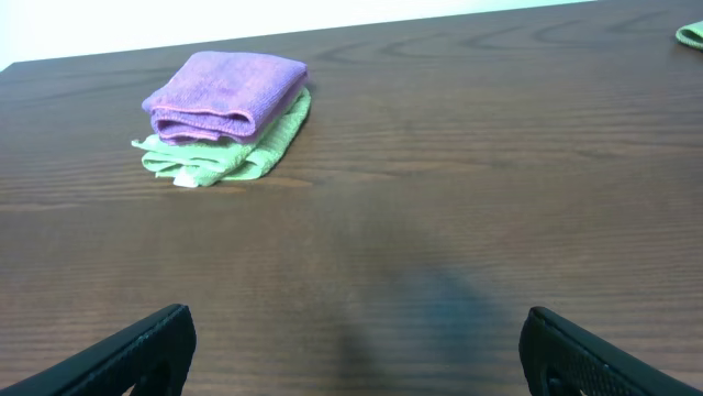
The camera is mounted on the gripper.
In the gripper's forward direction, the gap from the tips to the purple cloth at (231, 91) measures 9.8 inches.
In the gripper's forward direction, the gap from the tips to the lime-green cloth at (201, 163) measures 8.7 inches.
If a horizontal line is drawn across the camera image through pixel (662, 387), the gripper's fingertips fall above it.
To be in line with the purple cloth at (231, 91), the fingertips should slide 4.2 inches to the left.
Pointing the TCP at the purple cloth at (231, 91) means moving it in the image up.
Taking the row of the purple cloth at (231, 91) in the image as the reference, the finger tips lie below it.
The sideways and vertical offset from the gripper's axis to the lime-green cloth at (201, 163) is 5.2 inches to the left and 1.4 inches down.
